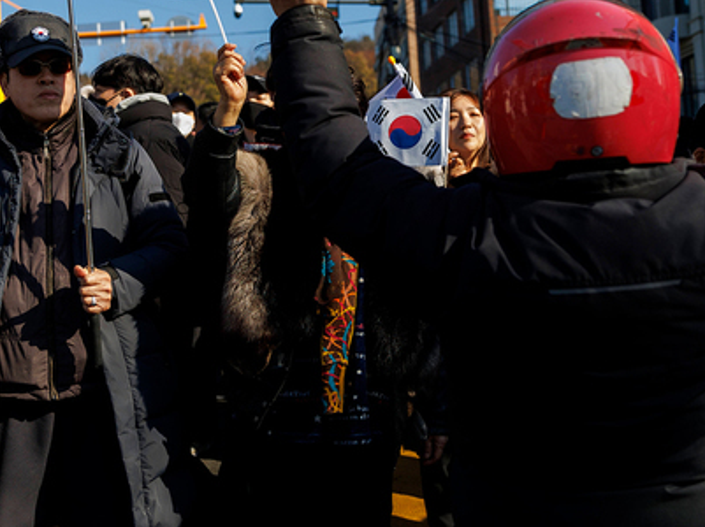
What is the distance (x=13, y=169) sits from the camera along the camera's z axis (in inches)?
102

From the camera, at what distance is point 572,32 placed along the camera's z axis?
1313 mm

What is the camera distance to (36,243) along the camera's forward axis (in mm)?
2600

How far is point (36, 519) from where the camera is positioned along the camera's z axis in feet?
8.81

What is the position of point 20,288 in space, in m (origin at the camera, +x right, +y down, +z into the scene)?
(-1.03, 0.08, 2.57)

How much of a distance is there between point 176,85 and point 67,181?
1810 inches

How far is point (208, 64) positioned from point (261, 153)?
178 ft

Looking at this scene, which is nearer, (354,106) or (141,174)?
(354,106)

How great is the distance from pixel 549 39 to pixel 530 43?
0.11 ft

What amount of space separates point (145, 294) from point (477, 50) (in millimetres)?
39481

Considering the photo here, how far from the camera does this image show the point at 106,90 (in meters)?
4.69

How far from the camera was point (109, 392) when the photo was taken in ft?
8.40

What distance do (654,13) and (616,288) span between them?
31209mm

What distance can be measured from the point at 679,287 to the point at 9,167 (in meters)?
2.10

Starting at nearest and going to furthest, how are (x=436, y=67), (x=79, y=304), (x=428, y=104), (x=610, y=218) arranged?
1. (x=610, y=218)
2. (x=79, y=304)
3. (x=428, y=104)
4. (x=436, y=67)

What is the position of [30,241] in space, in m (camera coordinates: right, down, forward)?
(-1.01, -0.07, 2.60)

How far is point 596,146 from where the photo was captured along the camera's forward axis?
1.29 metres

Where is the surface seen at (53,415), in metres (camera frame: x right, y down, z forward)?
(-0.94, 0.47, 2.64)

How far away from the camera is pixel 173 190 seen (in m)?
4.18

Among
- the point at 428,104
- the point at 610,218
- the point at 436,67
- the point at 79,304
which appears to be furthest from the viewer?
the point at 436,67

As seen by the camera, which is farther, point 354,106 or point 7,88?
point 7,88

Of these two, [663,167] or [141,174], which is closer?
[663,167]

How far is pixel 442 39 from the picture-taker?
47.9 metres
